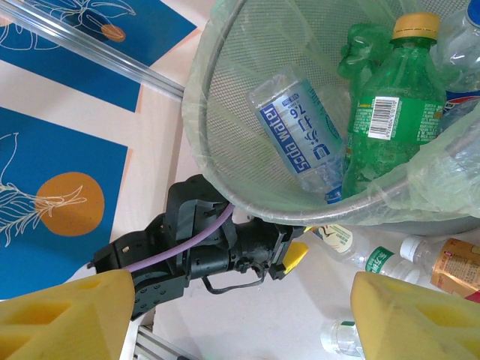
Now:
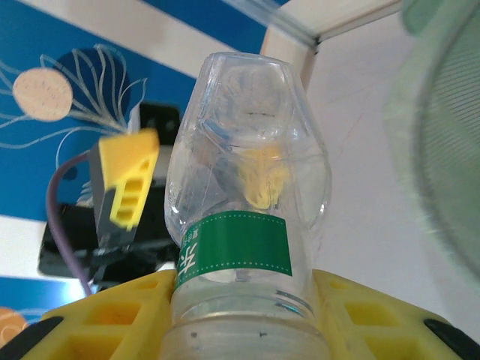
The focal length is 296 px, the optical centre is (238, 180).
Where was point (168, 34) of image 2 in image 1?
[39, 91]
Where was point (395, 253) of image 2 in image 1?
hidden
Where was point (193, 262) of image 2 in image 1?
moved
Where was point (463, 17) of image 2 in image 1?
[216, 50]
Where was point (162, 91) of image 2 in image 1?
[37, 143]
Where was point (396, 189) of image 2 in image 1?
hidden
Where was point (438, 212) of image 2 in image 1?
[222, 168]
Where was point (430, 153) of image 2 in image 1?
[217, 134]
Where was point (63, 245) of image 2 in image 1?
out of view
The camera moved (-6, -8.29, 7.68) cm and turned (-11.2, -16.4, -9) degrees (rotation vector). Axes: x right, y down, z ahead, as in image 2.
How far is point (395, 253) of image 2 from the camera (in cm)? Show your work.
Match in image 1: hidden, so can't triangulate
Depth by eye ≈ 47.0 cm
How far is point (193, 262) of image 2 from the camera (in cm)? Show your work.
Match in image 1: it moved, so can't triangulate
Depth by eye ≈ 8.0 cm
